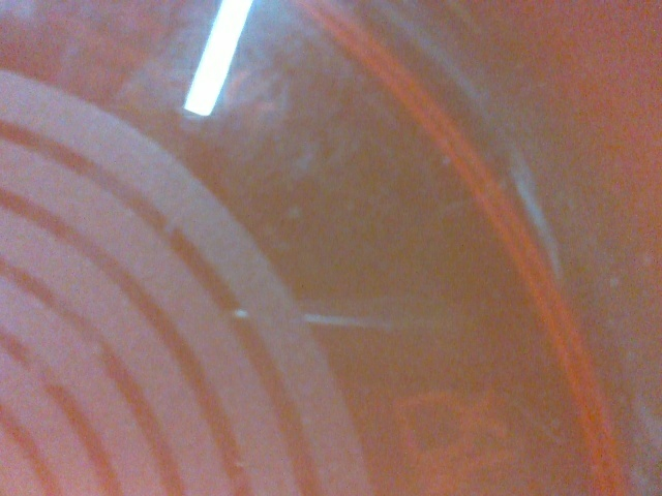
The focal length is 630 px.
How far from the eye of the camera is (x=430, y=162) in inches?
3.49
